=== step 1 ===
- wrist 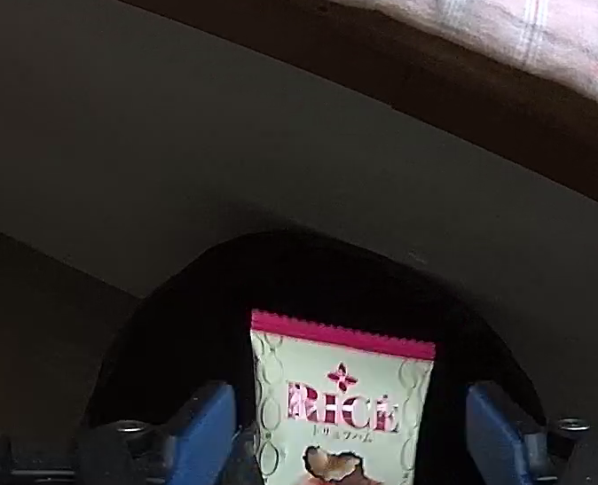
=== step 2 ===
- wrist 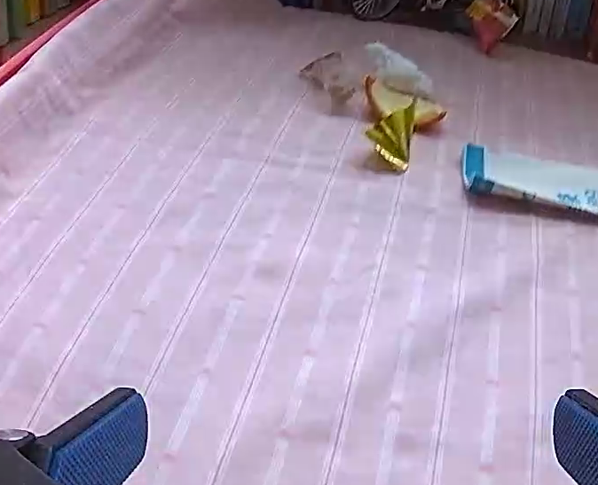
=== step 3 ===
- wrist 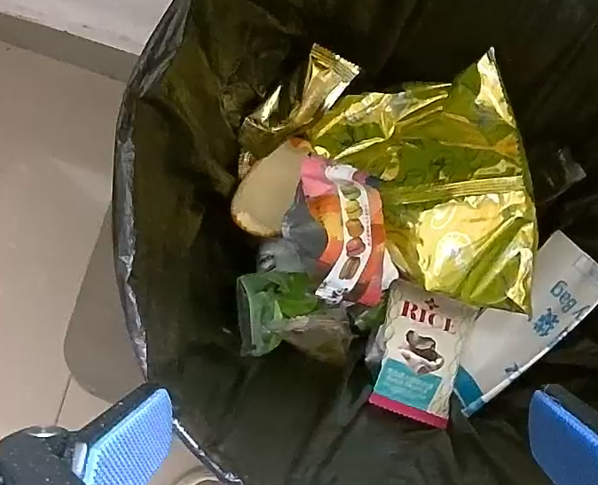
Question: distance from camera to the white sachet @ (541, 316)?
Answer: Estimated at 377 millimeters.

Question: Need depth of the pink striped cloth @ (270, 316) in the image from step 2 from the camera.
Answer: I'd estimate 328 millimeters.

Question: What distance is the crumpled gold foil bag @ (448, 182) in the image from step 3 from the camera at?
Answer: Depth: 354 millimeters.

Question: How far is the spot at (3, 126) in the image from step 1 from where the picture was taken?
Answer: 432 millimeters from the camera.

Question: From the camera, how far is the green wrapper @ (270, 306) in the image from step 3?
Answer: Around 351 millimeters.

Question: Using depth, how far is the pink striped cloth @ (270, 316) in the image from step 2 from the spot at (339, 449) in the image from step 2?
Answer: I'd say 81 millimeters.

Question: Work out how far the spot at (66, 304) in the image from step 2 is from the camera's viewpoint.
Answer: It's about 324 millimeters away.

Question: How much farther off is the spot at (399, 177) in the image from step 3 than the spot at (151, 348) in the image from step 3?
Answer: That's about 134 millimeters.

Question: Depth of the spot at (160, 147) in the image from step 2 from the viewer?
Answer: Roughly 431 millimeters from the viewpoint.

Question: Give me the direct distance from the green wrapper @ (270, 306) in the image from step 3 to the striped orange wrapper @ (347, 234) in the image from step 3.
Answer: Around 59 millimeters, point to point.

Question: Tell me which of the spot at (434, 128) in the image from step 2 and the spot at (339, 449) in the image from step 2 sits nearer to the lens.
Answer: It looks like the spot at (339, 449) in the image from step 2 is nearer.

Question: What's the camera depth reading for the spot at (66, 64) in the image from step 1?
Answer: 322 millimeters.

